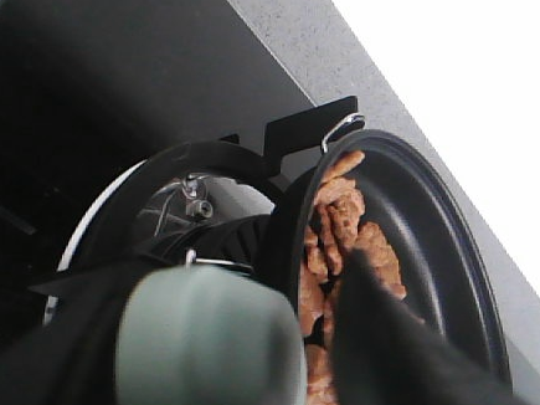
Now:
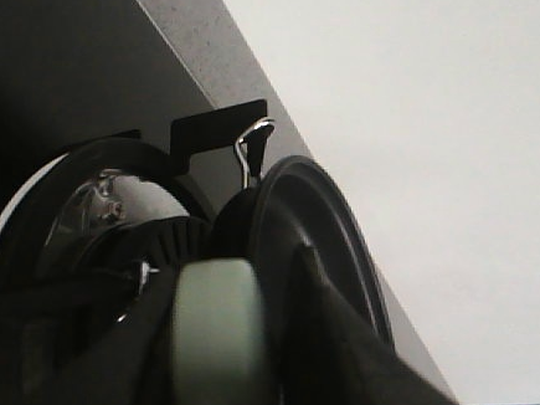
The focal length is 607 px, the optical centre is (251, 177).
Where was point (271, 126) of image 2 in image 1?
[360, 121]
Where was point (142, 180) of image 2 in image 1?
[236, 181]
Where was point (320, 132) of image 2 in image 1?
[450, 135]
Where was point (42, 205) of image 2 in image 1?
[124, 202]
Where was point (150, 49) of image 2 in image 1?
[250, 56]
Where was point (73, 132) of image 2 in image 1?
[166, 136]
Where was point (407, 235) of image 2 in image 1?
out of view
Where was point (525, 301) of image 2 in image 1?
out of view
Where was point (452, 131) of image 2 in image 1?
out of view
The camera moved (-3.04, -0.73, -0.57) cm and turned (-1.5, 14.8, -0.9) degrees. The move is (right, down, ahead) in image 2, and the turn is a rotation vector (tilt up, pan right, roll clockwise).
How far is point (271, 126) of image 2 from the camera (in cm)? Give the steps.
Match in image 1: (360, 121)
Lens distortion: small
Corrected for the turn = (360, 121) rotated by (1.5, -14.8, 0.9) degrees = (203, 106)
Parallax in x = 203 - 271 = -68 px
Pixels from centre = 203 - 251 = -48 px
Depth = (focal length × move right - pixels from centre × move ahead) / parallax = (607 × (-3.04) - (-48) × (-0.57)) / (-68) = (-1845.28 - 27.36) / (-68) = -1872.64 / (-68) = 27.5 cm
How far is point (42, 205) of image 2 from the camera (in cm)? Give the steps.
Match in image 1: (124, 202)
Lens distortion: small
Corrected for the turn = (124, 202) rotated by (1.5, -14.8, 0.9) degrees = (-53, 184)
Parallax in x = -53 - 42 = -95 px
Pixels from centre = -53 - 251 = -304 px
Depth = (focal length × move right - pixels from centre × move ahead) / parallax = (607 × (-3.04) - (-304) × (-0.57)) / (-95) = (-1845.28 - 173.28) / (-95) = -2018.56 / (-95) = 21.2 cm
